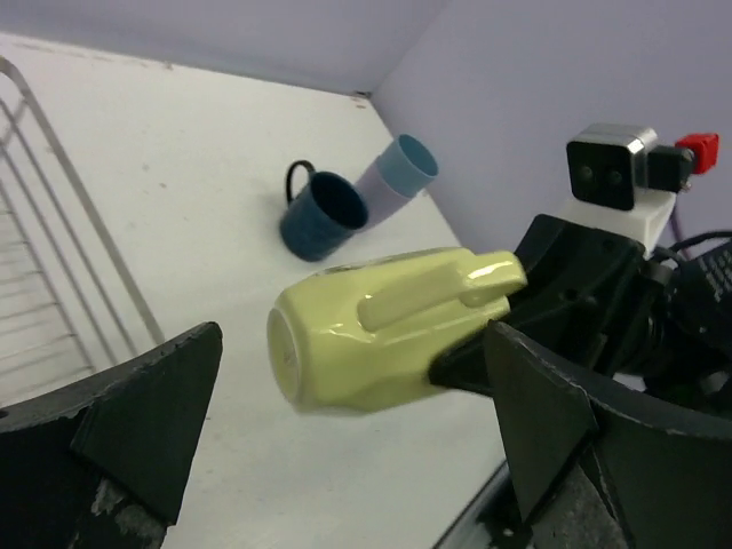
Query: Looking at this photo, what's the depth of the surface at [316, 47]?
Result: 78.3 cm
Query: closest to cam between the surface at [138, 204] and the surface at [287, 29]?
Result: the surface at [138, 204]
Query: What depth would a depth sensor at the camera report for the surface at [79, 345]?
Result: 36.5 cm
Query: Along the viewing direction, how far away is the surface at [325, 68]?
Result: 84.4 cm
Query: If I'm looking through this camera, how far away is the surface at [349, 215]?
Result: 59.9 cm
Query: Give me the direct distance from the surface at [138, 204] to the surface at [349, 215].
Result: 25.2 cm
